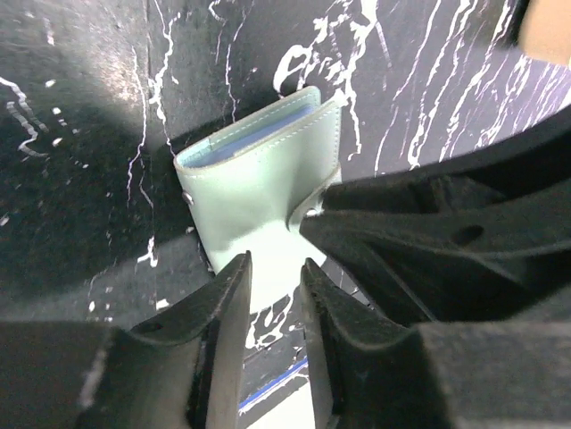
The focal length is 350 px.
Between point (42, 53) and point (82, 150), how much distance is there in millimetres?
29

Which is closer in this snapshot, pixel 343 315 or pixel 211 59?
pixel 343 315

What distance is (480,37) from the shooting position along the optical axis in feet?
0.776

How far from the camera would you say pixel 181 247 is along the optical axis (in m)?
0.158

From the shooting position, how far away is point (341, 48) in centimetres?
15.8

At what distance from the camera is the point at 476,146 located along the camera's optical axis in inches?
13.77

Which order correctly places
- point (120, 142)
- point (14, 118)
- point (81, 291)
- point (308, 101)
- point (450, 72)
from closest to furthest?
point (14, 118)
point (120, 142)
point (81, 291)
point (308, 101)
point (450, 72)

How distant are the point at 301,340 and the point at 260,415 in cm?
9.5

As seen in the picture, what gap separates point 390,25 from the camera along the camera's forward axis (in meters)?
0.171

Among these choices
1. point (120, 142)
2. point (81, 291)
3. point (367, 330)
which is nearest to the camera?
point (367, 330)

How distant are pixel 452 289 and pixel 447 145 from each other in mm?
217

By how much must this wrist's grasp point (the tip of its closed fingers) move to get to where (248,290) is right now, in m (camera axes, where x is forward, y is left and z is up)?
(-0.012, 0.010, -0.010)

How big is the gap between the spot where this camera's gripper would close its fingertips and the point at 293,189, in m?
0.034

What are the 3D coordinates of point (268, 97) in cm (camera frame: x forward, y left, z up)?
(14.6, 0.5, 5.0)

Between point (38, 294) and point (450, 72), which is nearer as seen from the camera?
point (38, 294)

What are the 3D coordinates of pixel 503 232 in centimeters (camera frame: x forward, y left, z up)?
(9.0, -5.8, -0.4)

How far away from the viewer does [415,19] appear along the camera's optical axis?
0.181 m

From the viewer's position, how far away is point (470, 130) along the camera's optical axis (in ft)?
1.037

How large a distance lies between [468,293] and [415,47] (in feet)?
0.477

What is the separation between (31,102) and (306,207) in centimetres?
11.4

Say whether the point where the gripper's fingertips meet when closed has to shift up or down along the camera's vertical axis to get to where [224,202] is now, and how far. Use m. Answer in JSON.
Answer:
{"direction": "up", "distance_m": 0.025}

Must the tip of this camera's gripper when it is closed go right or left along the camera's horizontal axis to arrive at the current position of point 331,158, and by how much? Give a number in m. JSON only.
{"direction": "right", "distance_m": 0.027}

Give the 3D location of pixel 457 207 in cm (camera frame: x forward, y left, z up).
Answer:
(11.6, -5.9, 0.3)

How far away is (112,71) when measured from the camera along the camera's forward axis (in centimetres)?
10.3

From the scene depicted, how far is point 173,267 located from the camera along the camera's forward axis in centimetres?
16.2
